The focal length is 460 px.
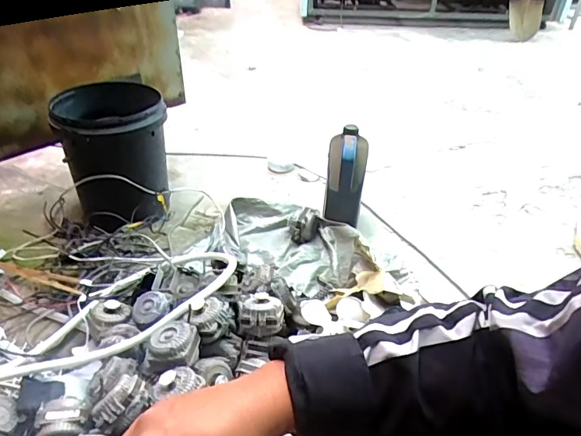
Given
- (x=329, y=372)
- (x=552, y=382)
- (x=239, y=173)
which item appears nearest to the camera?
(x=552, y=382)

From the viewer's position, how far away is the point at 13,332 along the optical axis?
1006 mm

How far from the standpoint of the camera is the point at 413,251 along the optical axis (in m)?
1.244

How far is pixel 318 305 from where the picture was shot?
98.0 cm

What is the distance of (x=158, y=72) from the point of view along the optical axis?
5.109 ft

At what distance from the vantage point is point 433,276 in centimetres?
118.3

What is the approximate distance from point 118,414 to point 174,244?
58.7 cm

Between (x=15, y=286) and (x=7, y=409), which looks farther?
(x=15, y=286)

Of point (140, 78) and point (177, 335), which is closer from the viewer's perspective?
point (177, 335)

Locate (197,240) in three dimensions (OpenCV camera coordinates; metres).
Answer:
(-0.259, 0.062, 1.267)

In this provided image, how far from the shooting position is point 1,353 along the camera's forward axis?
932 millimetres

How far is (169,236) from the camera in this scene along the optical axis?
4.213 ft

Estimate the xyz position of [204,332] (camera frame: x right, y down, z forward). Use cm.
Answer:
(-16.6, 22.0, 87.7)

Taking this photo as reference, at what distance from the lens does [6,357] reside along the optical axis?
0.929 metres

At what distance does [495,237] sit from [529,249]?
111mm

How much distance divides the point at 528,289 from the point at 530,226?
0.739 feet

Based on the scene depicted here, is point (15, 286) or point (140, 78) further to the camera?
point (140, 78)

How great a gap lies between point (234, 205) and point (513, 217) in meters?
0.867

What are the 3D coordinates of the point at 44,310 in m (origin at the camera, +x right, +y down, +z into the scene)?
(-0.560, 0.210, 1.038)

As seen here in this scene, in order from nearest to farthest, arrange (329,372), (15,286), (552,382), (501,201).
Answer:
(552,382) → (329,372) → (15,286) → (501,201)

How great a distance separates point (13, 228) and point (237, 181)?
70.4 cm

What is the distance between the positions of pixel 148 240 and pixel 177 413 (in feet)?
3.236

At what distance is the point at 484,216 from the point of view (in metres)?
1.405
